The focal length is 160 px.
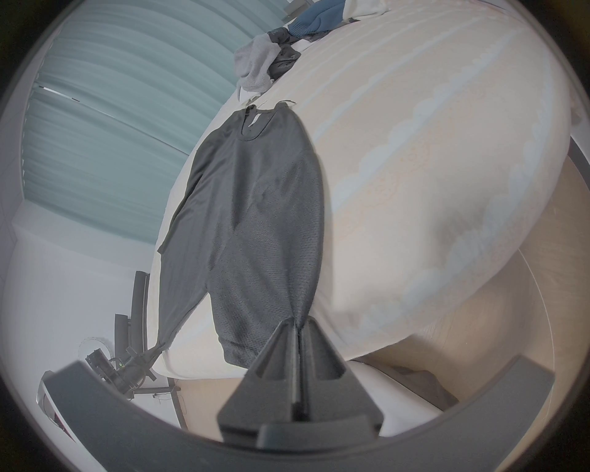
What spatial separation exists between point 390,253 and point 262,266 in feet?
0.30

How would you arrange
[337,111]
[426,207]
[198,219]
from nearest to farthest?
[426,207] → [337,111] → [198,219]

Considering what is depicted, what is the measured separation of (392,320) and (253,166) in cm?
20.6

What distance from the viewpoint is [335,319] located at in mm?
87

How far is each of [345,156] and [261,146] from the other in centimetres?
13.6

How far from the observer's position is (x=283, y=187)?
13.5 centimetres

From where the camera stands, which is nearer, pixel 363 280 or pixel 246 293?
pixel 363 280

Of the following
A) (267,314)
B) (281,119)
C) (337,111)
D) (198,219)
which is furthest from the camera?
(198,219)

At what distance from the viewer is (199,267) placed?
215mm

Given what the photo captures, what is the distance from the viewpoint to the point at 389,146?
0.09 metres

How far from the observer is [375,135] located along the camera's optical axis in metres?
0.10

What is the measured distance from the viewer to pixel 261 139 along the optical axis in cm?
20.4

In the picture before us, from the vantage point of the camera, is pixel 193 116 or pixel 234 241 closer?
pixel 234 241

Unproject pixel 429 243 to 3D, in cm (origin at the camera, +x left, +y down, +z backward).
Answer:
(-6.8, 0.4, -6.5)

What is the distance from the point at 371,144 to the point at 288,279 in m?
0.11

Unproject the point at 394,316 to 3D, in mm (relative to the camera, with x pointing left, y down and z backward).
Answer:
(-53, 42, -70)

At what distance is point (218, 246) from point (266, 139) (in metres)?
0.16

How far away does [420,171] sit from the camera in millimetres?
73

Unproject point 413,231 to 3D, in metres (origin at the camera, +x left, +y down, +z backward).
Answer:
(-0.062, -0.002, -0.071)

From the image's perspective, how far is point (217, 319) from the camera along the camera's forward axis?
0.435 feet

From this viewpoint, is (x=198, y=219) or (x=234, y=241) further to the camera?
(x=198, y=219)

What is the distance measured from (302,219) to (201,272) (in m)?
0.18

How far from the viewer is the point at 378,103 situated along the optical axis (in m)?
0.10
